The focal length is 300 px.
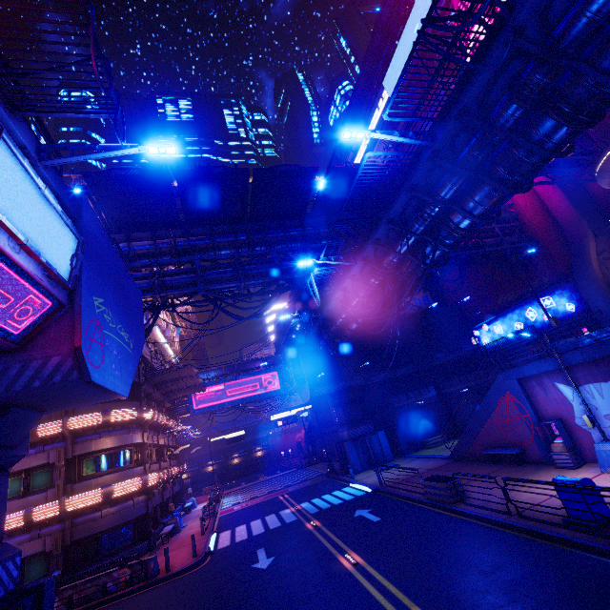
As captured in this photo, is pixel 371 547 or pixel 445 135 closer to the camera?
pixel 445 135

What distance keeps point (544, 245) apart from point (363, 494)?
25.4 meters

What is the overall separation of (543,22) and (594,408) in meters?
14.4

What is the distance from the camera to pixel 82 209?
975cm

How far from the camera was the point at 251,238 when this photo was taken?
21.2 m

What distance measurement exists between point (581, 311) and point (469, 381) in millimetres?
10164

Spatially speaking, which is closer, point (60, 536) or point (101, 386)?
point (101, 386)

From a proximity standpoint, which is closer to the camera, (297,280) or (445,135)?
(445,135)

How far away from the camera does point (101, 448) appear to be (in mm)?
20531

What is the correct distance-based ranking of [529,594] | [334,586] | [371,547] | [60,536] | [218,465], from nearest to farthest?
1. [529,594]
2. [334,586]
3. [371,547]
4. [60,536]
5. [218,465]

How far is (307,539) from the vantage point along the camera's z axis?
1493 cm

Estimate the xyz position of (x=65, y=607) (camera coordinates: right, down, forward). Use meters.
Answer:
(-11.24, 14.19, 14.30)

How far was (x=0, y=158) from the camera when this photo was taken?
18.5ft

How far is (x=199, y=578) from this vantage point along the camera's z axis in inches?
554

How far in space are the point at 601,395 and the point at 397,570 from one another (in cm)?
1106

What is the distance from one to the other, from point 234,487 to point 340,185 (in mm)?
43979

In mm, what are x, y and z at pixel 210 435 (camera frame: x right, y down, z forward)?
(-20813, 28553, 66938)

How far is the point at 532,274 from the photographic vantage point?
91.8 ft

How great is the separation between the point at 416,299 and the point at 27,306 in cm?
3785

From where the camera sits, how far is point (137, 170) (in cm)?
1588

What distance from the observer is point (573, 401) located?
1395cm

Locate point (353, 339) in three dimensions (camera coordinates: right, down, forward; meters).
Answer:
(3.99, 2.89, 25.31)

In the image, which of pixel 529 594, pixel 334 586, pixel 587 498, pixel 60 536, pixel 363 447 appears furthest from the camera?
pixel 363 447
